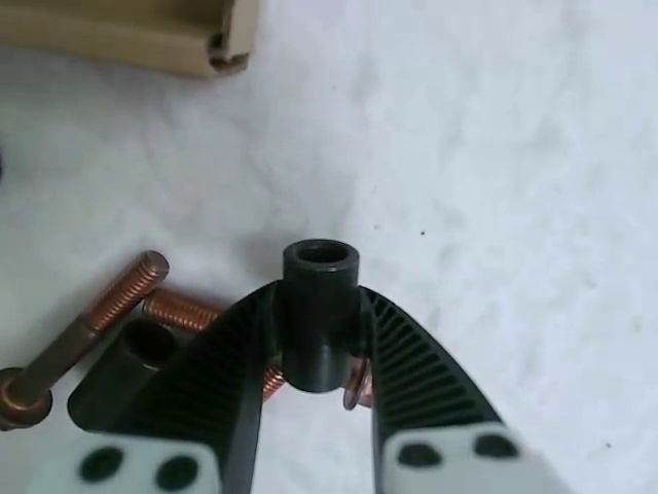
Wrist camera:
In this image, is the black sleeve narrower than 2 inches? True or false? true
